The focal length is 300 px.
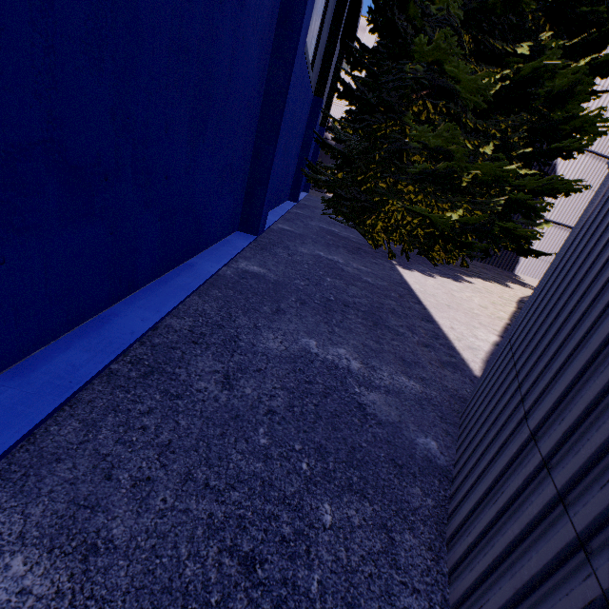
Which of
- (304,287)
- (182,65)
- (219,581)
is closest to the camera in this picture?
(219,581)

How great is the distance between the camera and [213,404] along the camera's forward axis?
2443 millimetres

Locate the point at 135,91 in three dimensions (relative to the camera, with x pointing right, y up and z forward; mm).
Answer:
(-1460, 1839, 2633)

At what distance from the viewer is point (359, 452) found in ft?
7.92

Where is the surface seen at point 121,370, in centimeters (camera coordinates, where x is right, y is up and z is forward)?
(-151, -54, 250)

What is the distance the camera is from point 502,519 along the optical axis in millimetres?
1513

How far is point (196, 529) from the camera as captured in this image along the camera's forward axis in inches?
64.5

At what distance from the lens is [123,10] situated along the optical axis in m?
2.26

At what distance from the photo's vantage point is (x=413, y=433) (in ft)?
9.13

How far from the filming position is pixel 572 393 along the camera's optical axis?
140 centimetres

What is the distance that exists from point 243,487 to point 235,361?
129 cm

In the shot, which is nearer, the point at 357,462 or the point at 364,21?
the point at 357,462

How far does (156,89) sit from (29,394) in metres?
2.82

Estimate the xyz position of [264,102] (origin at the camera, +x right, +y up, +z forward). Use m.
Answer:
(-0.86, 4.30, 6.47)

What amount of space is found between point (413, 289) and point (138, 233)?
5966mm

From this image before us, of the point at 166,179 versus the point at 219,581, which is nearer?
the point at 219,581

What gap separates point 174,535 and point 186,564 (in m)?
0.16

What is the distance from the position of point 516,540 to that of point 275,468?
136 centimetres

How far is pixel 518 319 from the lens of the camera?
3.28m

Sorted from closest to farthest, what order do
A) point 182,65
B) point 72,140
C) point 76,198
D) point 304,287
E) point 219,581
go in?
point 219,581
point 72,140
point 76,198
point 182,65
point 304,287

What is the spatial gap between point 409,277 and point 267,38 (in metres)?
6.14

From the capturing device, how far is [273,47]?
20.0 ft

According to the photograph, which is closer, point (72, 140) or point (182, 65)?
point (72, 140)
